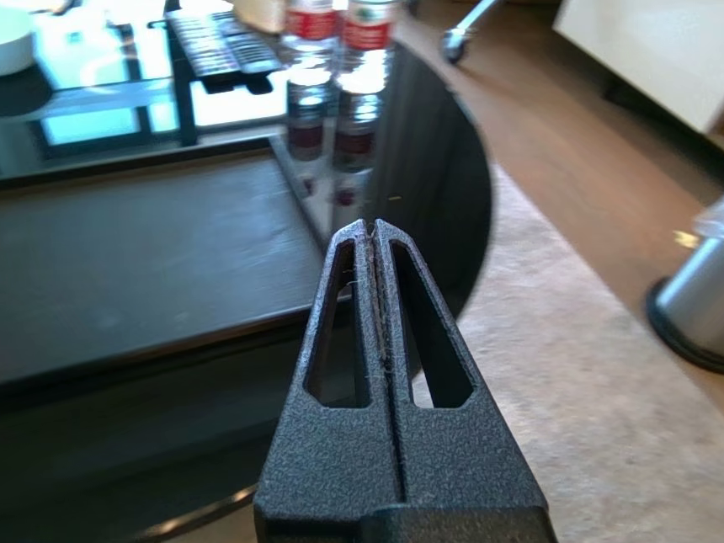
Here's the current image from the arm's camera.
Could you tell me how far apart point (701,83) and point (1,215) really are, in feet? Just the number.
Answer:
5.0
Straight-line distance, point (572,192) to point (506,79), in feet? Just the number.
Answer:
1.8
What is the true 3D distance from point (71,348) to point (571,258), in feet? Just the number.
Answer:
3.4
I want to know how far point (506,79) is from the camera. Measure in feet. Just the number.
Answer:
5.7
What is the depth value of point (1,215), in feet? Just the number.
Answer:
1.6
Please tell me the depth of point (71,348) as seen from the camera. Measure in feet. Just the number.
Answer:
1.3
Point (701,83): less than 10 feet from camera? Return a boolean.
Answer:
true
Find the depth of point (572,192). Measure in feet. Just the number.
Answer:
4.5
